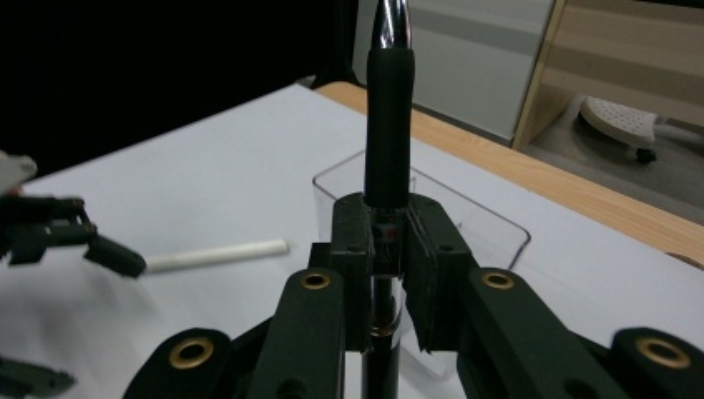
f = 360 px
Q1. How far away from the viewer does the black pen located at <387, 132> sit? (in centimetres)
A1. 9.2 centimetres

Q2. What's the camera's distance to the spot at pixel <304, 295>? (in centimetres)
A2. 6.6 centimetres

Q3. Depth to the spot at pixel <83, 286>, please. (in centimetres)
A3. 30.1 centimetres

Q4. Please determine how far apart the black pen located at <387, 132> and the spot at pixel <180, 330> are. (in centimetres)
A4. 25.3 centimetres

